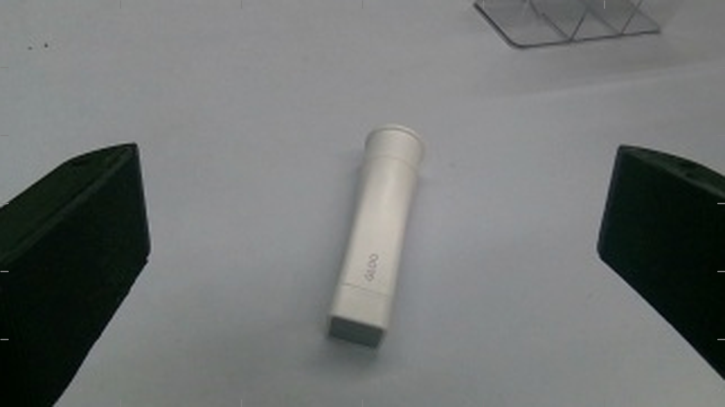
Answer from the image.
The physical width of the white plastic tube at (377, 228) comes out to 2 cm.
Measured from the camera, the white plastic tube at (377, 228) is 18 cm away.
